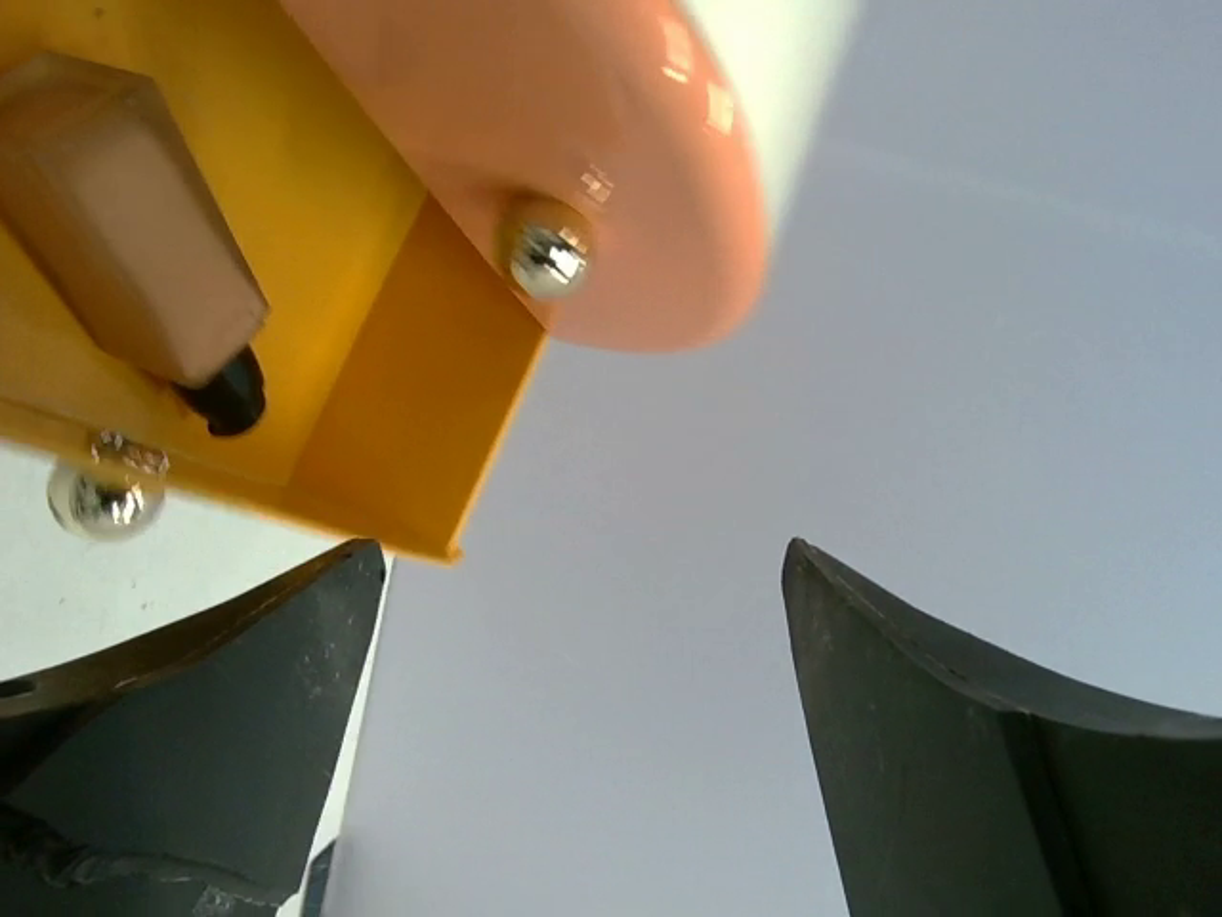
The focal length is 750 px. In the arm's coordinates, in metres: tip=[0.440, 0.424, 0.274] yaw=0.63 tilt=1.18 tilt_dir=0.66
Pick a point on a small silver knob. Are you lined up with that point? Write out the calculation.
Small silver knob: pixel (548, 256)
Spot straight below the gripper: (77, 369)
Error right in the picture ≈ 0.049 m
Error up in the picture ≈ 0.030 m
Picture right, in the arm's axes = (cos(yaw), sin(yaw)) = (cos(0.63), sin(0.63)) = (0.808, 0.589)
Picture up, in the arm's axes = (-sin(yaw), cos(yaw)) = (-0.589, 0.808)
Move = error right × picture right + error up × picture up = 0.049 × (0.808, 0.589) + 0.030 × (-0.589, 0.808) = (0.022, 0.053) m
Goal = tip + move = (0.440, 0.424) + (0.022, 0.053) = (0.462, 0.477) m
Length of the move = √(0.022² + 0.053²) = 0.057 m
Lined up (within 0.02 m)? 0.057 ≥ 0.02, so no
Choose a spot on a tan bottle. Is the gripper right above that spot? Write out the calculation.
Tan bottle: pixel (107, 201)
Spot straight below the gripper: (77, 369)
Error right in the picture ≈ 0.016 m
Error up in the picture ≈ 0.041 m
Picture right, in the arm's axes = (cos(yaw), sin(yaw)) = (cos(0.63), sin(0.63)) = (0.808, 0.589)
Picture up, in the arm's axes = (-sin(yaw), cos(yaw)) = (-0.589, 0.808)
Move = error right × picture right + error up × picture up = 0.016 × (0.808, 0.589) + 0.041 × (-0.589, 0.808) = (-0.011, 0.043) m
Goal = tip + move = (0.440, 0.424) + (-0.011, 0.043) = (0.429, 0.467) m
Length of the move = √((-0.011)² + 0.043²) = 0.044 m
Lined up (within 0.02 m)? 0.044 ≥ 0.02, so no
